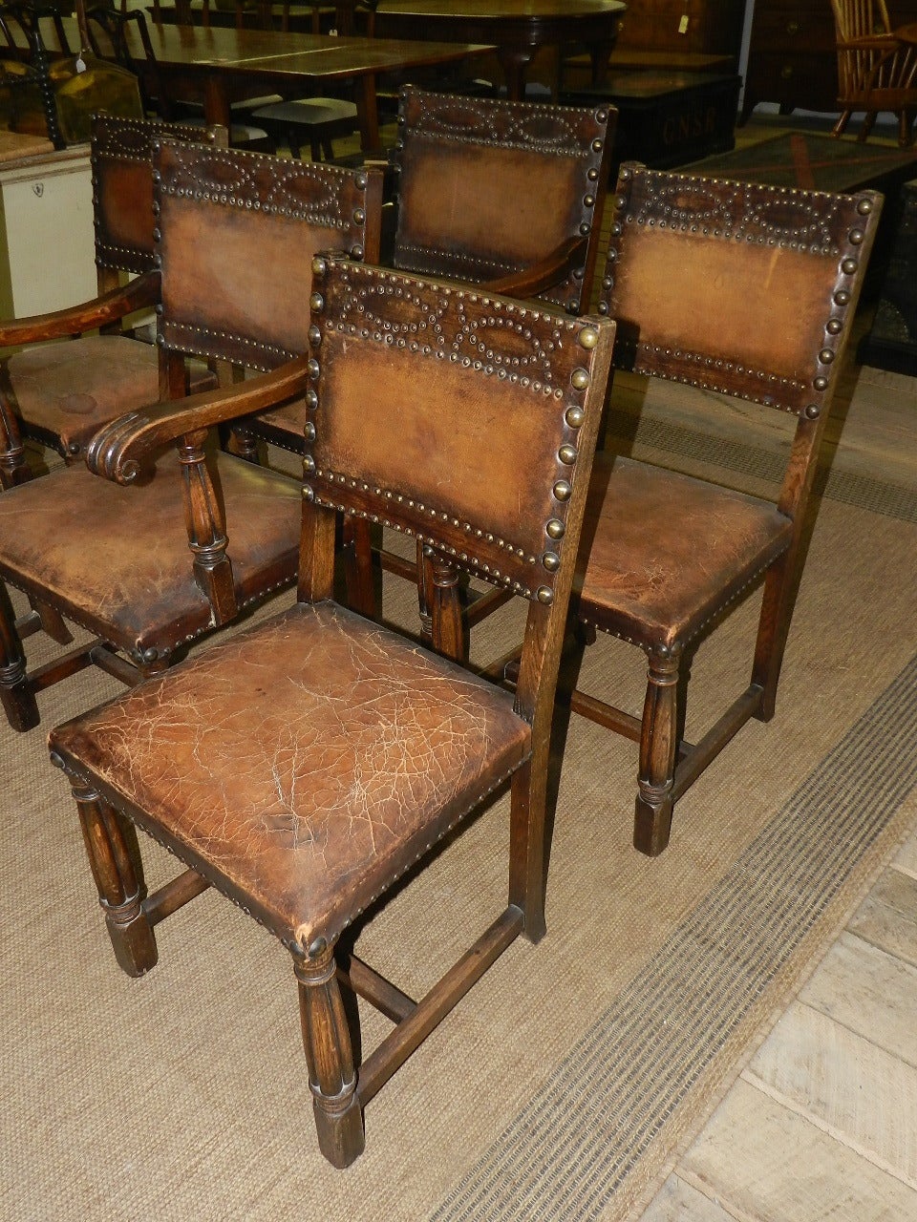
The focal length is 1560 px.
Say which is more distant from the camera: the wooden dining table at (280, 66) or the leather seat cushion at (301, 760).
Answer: The wooden dining table.
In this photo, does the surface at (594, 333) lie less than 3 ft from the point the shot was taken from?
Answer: No.
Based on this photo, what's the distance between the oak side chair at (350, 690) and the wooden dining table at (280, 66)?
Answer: Approximately 10.8 ft.
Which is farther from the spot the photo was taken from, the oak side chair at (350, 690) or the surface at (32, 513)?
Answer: The surface at (32, 513).
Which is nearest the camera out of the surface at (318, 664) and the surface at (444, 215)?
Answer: The surface at (318, 664).
